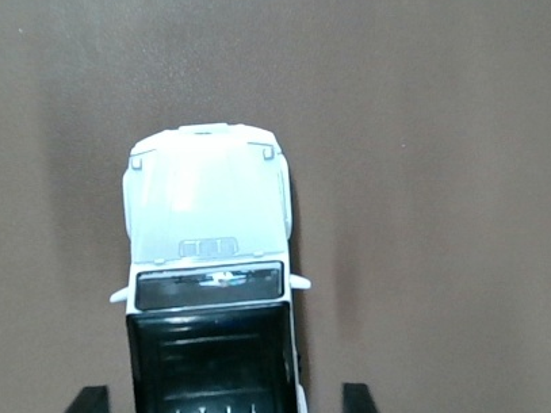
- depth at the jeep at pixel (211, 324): 0.136 m.
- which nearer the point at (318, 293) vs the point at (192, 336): The point at (192, 336).
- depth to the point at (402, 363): 0.189 m.
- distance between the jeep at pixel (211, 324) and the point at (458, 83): 0.120 m.
